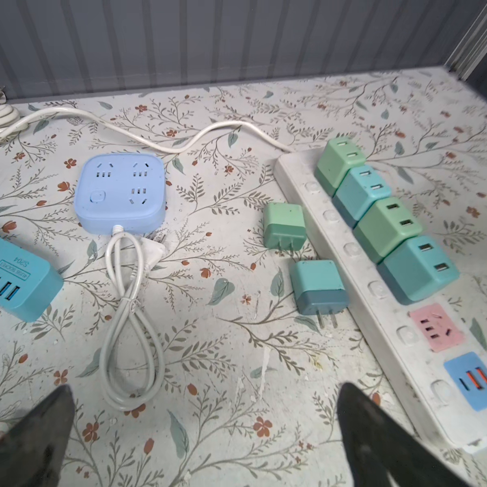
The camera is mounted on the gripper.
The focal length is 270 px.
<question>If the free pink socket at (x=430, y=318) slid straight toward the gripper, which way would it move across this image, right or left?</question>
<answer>left</answer>
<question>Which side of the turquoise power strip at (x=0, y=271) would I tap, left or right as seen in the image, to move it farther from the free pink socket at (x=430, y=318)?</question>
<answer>right</answer>
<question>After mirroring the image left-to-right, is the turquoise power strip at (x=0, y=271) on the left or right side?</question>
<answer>right</answer>
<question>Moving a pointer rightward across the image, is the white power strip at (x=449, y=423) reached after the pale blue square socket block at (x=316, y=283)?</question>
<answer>yes</answer>
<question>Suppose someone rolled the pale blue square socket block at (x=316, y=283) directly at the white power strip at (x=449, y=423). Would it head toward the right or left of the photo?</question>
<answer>right</answer>
